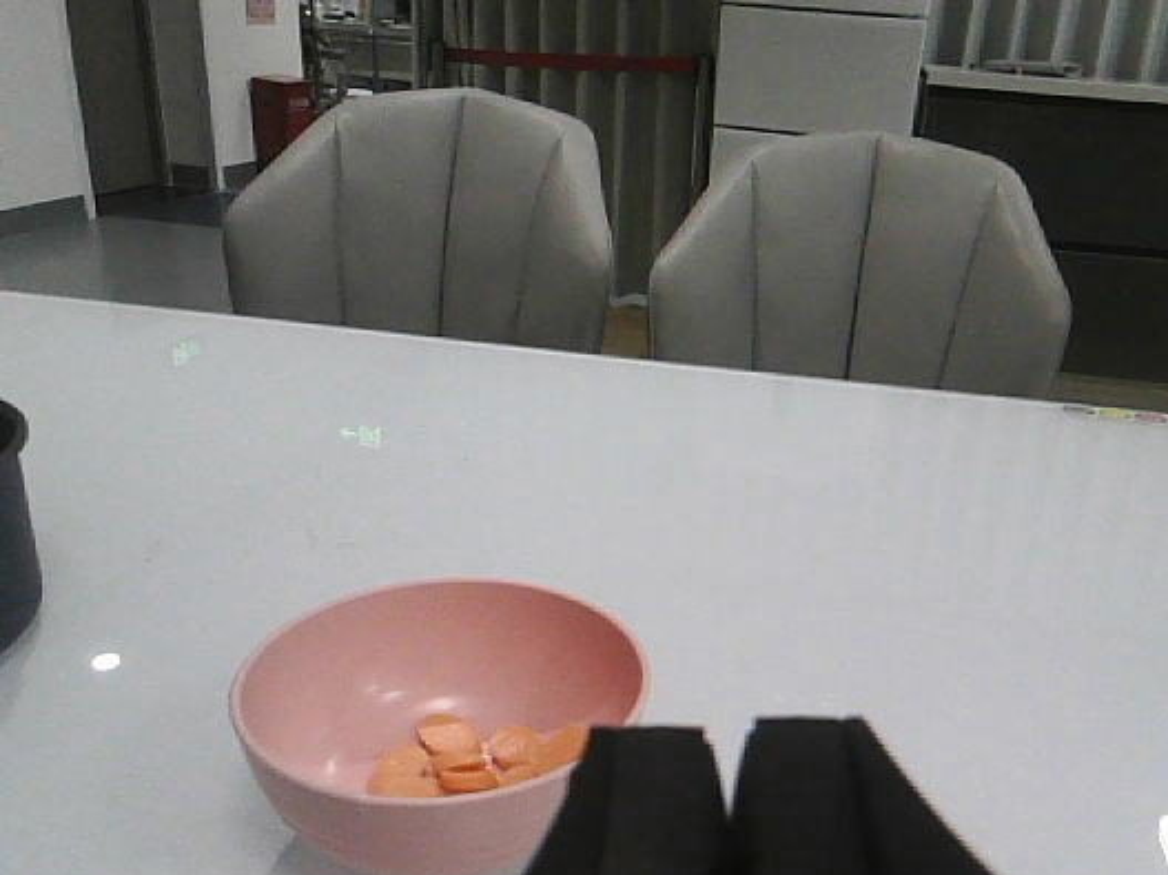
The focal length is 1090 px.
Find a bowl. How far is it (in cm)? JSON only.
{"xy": [337, 687], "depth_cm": 40.1}
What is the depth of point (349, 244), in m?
1.386
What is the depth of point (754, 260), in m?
1.306
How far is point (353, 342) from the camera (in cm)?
92.3
